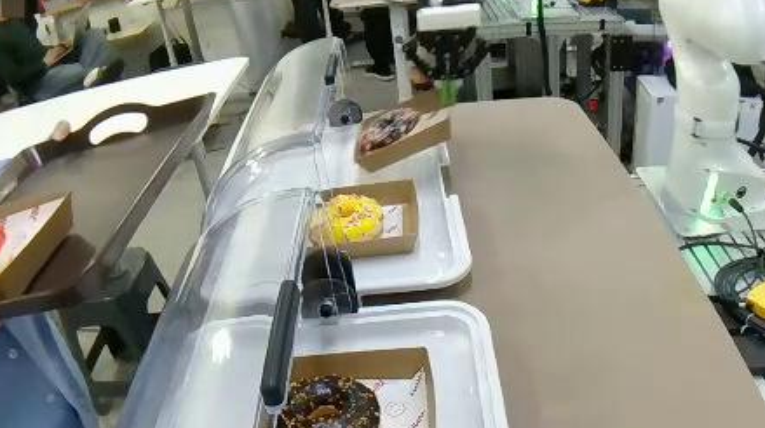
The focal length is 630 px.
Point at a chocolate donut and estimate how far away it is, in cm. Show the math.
Location: (330, 414)
Opposite edges: (279, 422), (379, 422)
Size in pixels = 379 - 279 = 100 px
Physical size ≈ 8.2 cm
Depth = focal length * physical size / size in pixels = 630 * 8.2 / 100 = 51.7 cm
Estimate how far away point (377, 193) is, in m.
0.82
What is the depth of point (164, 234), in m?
2.47
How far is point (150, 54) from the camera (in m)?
3.92
